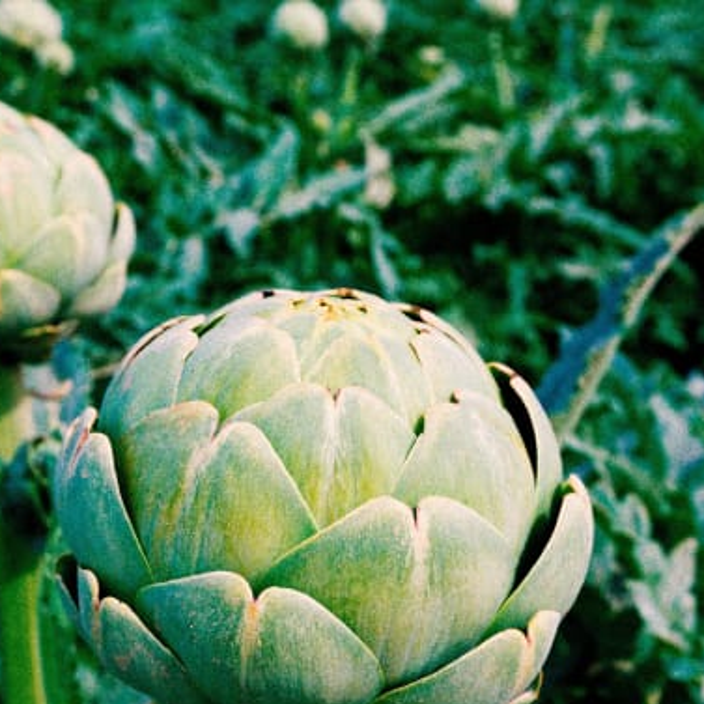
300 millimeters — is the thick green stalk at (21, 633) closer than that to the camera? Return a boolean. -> False
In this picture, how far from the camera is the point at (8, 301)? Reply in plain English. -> About 482 millimeters from the camera.
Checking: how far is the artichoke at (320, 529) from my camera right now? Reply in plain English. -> 355 millimeters from the camera.
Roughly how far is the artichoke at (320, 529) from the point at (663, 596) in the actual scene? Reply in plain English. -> Straight line: 221 millimeters.
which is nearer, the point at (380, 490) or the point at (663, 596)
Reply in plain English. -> The point at (380, 490) is nearer.
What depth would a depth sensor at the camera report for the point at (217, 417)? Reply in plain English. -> Around 364 millimeters.
